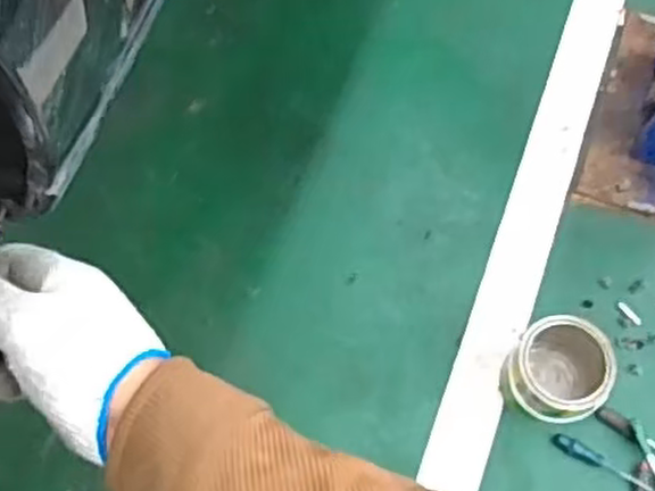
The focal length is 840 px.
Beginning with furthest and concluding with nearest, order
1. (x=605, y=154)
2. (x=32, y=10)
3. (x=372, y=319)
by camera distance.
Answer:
(x=605, y=154), (x=372, y=319), (x=32, y=10)

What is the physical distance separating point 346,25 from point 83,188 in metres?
0.63

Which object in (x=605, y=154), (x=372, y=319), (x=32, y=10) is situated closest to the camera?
(x=32, y=10)

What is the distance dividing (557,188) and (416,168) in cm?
28.6

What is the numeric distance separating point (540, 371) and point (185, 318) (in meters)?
0.67

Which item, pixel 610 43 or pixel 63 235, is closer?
pixel 63 235

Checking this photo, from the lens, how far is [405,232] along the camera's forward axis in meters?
1.60

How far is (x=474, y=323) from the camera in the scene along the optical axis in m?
1.57

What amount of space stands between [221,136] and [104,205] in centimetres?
27.6

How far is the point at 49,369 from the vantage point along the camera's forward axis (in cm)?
42.3

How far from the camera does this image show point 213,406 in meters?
0.41

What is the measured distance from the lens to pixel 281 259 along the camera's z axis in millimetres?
1621

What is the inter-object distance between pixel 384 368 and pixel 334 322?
0.13m

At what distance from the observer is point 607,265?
1626mm

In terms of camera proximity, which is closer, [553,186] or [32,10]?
[32,10]

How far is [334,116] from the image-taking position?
1696 millimetres

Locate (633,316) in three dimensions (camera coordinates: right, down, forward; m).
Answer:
(0.573, 0.133, 1.577)

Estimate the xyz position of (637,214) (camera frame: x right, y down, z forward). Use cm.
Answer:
(60.4, -6.1, 164.5)

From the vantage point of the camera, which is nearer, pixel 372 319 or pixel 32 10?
pixel 32 10

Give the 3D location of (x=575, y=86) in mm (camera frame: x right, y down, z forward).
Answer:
(523, -334, 1776)

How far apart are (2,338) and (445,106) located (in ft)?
4.59

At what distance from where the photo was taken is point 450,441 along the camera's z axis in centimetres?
148.7

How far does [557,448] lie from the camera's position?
1.47m
